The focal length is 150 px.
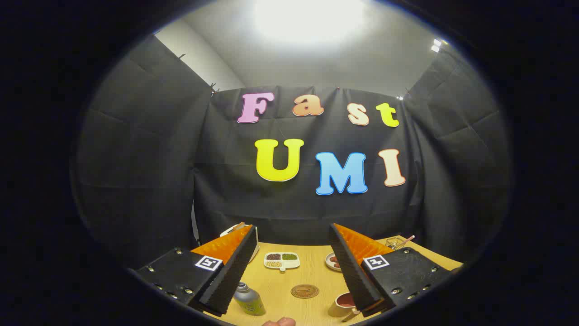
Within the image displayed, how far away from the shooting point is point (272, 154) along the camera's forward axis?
0.938m

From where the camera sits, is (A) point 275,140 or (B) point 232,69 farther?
(B) point 232,69

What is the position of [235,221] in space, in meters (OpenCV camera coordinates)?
(-0.371, 0.386, 0.843)

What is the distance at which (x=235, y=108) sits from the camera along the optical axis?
40.03 inches

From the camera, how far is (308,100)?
104.7cm

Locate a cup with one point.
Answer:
[342, 304]

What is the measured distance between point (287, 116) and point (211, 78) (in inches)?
54.81

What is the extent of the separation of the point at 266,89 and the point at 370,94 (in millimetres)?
928

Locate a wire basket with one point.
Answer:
(396,242)

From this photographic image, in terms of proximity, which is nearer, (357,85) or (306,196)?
(306,196)

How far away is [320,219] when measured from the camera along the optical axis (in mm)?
855

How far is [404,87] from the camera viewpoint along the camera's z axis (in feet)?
5.254

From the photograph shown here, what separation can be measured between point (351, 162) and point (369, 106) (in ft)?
2.033

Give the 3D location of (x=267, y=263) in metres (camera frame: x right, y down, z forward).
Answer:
(-0.118, 0.474, 0.517)

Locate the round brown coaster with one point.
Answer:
[305,291]

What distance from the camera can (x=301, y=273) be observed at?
45.3cm

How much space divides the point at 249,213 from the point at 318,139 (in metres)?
0.710

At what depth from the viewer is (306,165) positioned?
0.930m

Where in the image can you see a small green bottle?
(249, 299)

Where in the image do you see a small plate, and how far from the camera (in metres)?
(332, 261), 0.519 metres

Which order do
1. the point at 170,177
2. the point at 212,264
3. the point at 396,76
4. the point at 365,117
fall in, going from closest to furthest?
the point at 212,264
the point at 170,177
the point at 365,117
the point at 396,76

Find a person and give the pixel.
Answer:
[280, 322]

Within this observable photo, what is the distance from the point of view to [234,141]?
949 mm
